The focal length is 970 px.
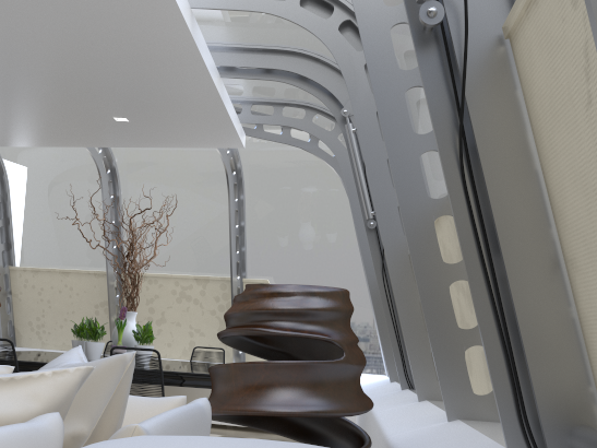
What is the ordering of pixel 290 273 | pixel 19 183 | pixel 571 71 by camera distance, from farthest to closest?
pixel 19 183
pixel 290 273
pixel 571 71

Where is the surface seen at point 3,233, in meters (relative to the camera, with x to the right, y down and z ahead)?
(-3.63, 0.12, 11.91)

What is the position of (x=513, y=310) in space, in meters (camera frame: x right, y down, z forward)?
(0.61, 0.25, 2.73)

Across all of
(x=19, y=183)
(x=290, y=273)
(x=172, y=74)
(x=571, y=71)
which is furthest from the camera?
(x=19, y=183)

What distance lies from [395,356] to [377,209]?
70.8 inches

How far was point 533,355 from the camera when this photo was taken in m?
2.63

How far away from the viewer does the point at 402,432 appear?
4.27 metres

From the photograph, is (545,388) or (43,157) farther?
(43,157)

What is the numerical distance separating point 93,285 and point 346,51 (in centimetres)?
653

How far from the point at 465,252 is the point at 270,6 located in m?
3.66

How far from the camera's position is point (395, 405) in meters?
5.88

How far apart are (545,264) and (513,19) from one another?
2.16ft

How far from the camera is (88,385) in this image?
2.01 metres

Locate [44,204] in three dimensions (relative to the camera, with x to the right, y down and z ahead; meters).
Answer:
(-3.08, -0.23, 11.76)

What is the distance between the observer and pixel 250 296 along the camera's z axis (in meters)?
3.53

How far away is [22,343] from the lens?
12076mm

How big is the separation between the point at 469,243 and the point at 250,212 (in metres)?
8.32

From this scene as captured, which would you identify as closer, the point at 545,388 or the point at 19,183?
the point at 545,388

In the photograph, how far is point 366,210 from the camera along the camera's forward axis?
7.30 metres

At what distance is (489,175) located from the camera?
269 centimetres

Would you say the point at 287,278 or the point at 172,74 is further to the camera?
the point at 287,278

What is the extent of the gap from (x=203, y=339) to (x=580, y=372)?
8979 millimetres

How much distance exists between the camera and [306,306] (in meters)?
3.44
